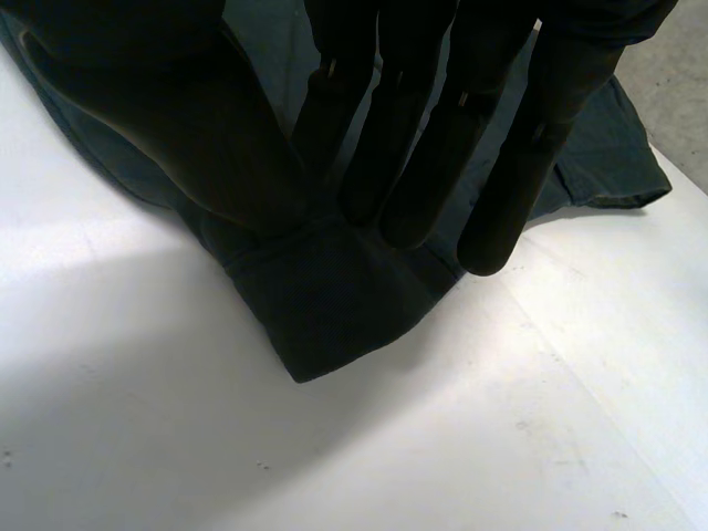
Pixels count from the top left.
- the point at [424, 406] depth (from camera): 0.141 meters
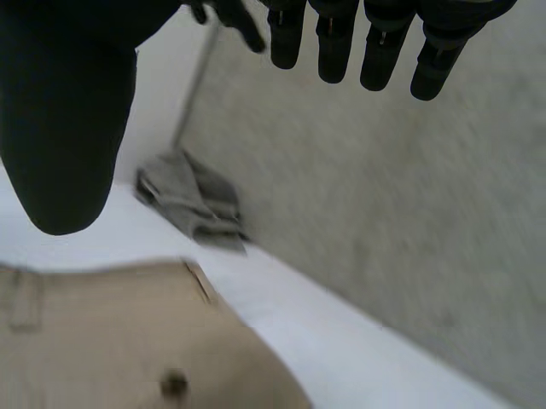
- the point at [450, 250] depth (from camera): 0.568 meters
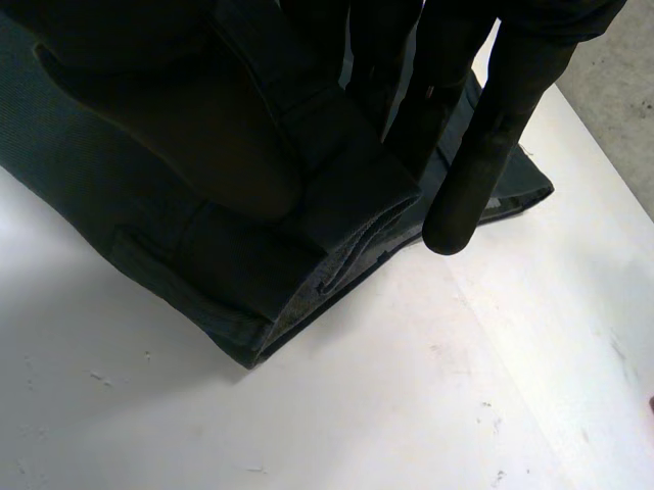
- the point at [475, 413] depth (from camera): 0.216 meters
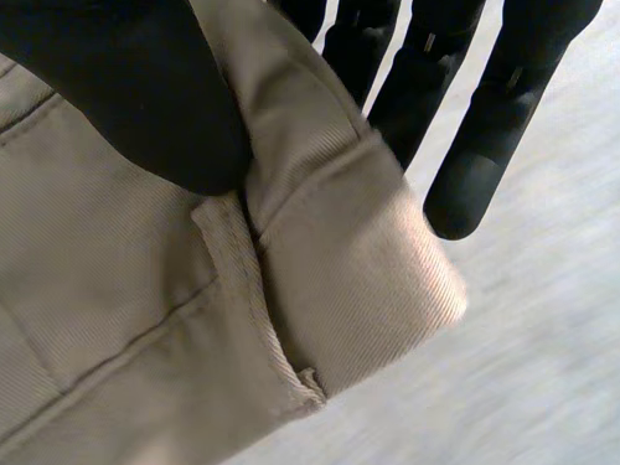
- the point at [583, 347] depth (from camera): 0.549 meters
